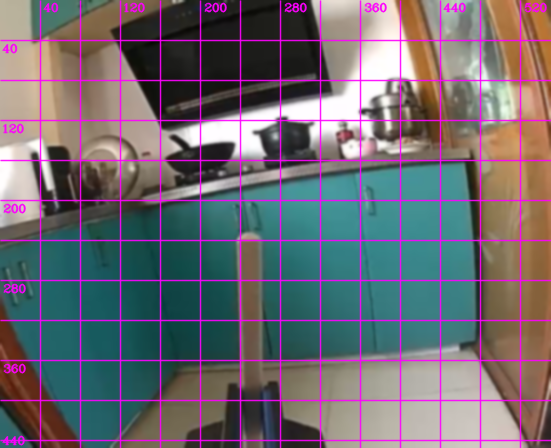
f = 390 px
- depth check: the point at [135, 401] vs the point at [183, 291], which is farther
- The point at [183, 291] is deeper.
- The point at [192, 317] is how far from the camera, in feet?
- 5.0 feet.
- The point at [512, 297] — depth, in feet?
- Looks like 3.4 feet.
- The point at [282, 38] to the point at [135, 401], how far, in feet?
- Somewhere around 5.2 feet.
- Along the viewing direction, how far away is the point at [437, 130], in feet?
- Roughly 5.3 feet.
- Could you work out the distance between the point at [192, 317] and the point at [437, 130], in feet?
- The distance is about 4.4 feet.
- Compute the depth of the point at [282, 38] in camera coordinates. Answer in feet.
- Looks like 5.3 feet.
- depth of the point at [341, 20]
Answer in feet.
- It's 5.8 feet away.
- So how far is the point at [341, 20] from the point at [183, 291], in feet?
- 4.9 feet or so.
